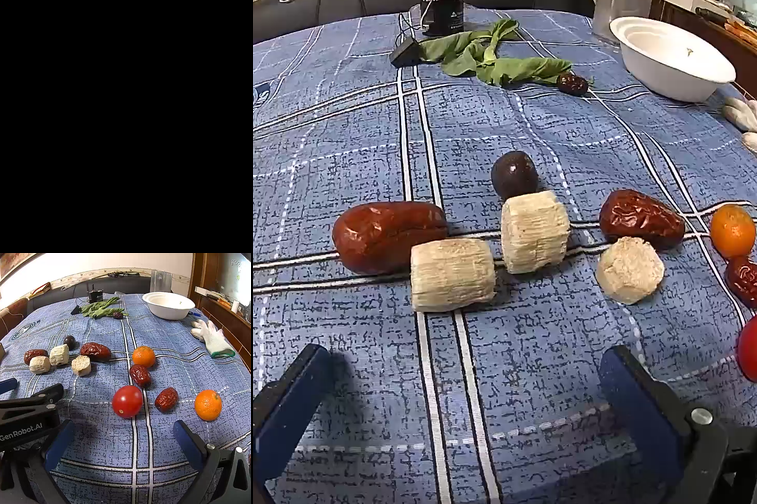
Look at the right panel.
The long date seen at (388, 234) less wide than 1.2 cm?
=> No
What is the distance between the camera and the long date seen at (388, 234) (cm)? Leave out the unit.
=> 12.0
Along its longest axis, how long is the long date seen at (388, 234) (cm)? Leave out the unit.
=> 4.8
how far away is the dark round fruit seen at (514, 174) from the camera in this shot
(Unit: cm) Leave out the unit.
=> 14.7
